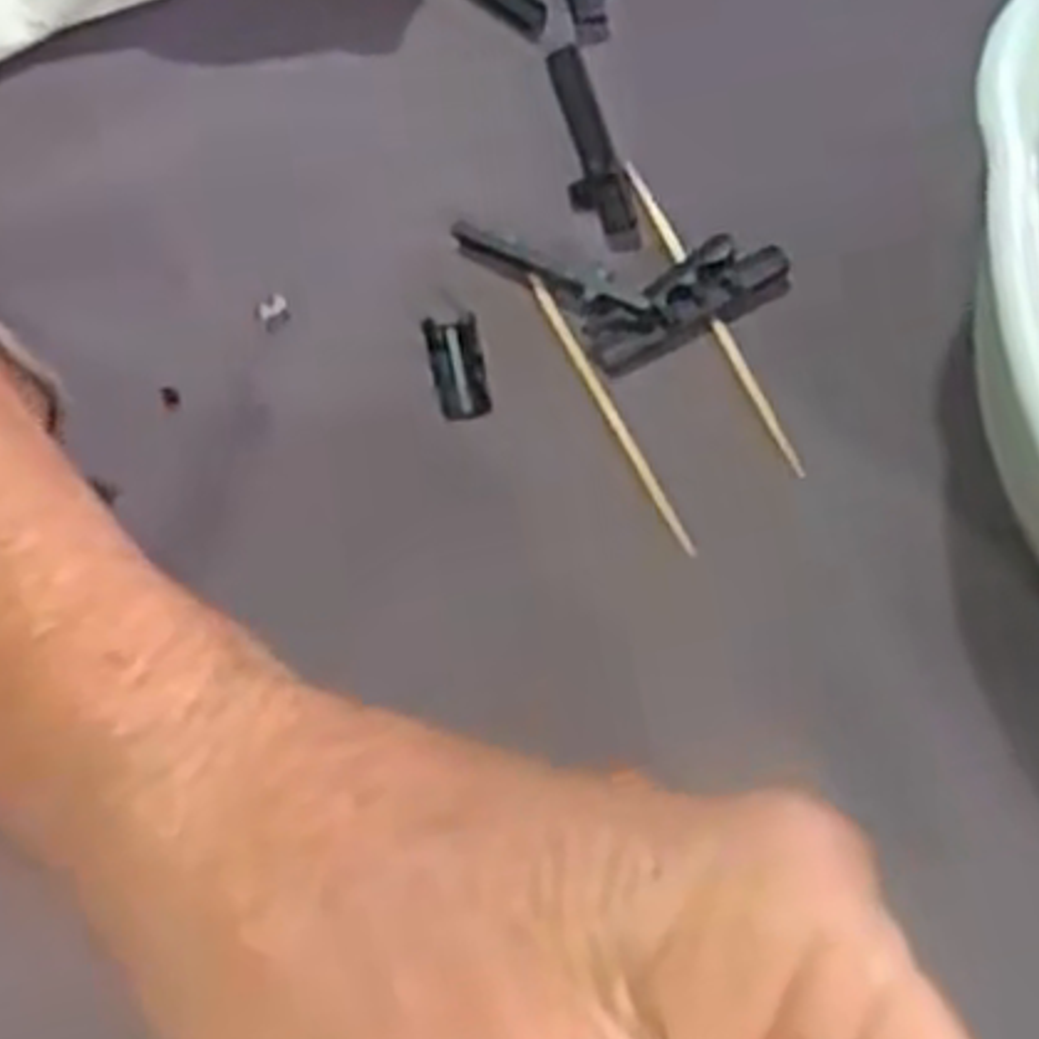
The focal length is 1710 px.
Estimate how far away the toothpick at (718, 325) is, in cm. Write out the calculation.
Opposite edges: (625, 162), (803, 479)
Real size ≈ 6.1 cm
Size in the image = sqrt((803 - 625)^2 + (479 - 162)^2) = 364 px
Depth = focal length * real size / size in the image = 1710 * 6.1 / 364 = 28.7 cm
